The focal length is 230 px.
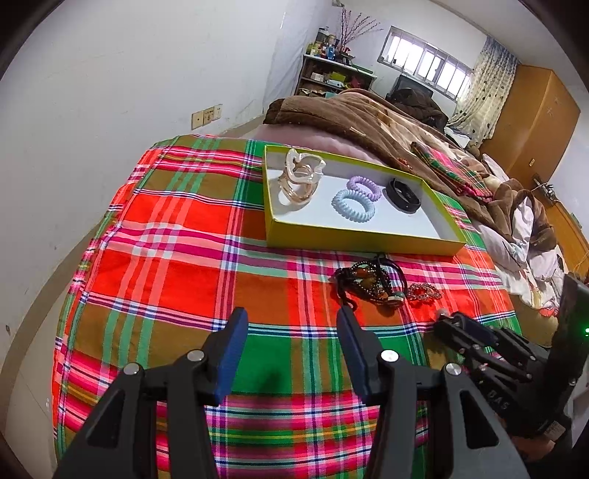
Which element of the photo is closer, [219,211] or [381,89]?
[219,211]

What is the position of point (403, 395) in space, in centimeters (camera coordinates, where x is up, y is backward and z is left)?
(-4.4, -5.4, -3.5)

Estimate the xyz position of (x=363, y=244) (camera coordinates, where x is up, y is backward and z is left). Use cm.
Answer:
(0.9, -22.0, -7.3)

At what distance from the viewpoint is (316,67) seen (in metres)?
1.740

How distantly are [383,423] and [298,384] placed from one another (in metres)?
0.105

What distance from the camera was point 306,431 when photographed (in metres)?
0.118

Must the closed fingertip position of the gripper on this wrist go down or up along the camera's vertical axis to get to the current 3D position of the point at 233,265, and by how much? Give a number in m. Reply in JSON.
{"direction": "up", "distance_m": 0.025}

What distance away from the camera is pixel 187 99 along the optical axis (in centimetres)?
78.9

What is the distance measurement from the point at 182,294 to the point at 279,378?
93mm

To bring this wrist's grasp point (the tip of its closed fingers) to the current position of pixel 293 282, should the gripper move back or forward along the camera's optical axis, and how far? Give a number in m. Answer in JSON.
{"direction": "forward", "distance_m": 0.060}

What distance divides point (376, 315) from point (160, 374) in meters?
0.175

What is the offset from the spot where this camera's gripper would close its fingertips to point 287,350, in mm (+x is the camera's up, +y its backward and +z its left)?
(-35, -22, 2)

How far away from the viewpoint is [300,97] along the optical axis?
0.488 meters

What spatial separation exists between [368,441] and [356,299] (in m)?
0.124

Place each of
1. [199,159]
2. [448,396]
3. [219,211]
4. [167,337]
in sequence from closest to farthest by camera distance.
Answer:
[448,396], [167,337], [219,211], [199,159]

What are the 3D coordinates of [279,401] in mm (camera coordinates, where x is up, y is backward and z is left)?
(-100, -129, 8)

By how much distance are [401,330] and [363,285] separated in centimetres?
5.7

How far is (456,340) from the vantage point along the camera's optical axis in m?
0.143

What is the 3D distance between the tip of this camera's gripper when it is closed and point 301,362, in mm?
48

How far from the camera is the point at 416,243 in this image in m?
0.230

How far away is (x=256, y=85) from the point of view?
123.9cm

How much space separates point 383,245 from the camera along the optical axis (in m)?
0.226

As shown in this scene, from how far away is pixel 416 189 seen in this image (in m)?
0.350

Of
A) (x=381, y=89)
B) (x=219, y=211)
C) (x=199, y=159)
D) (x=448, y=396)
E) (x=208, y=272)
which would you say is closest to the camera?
(x=448, y=396)

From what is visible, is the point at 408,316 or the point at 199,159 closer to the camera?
the point at 408,316

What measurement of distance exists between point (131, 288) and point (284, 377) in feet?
0.442

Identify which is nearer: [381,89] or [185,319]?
[185,319]
